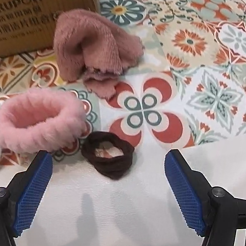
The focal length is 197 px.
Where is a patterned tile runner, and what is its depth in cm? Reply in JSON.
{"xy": [217, 59], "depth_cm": 23.6}
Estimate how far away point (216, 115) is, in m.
0.196
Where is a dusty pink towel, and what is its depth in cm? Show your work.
Location: (96, 47)
Edges: (54, 31), (123, 72)
Apparent size = √((123 − 54)² + (72 − 31)²) = 80 px
Actual size ≈ 8.9 cm
Depth = focal length × actual size ÷ apparent size = 197 × 8.9 ÷ 80 = 21.9 cm
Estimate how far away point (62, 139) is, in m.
0.160
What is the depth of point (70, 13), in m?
0.198
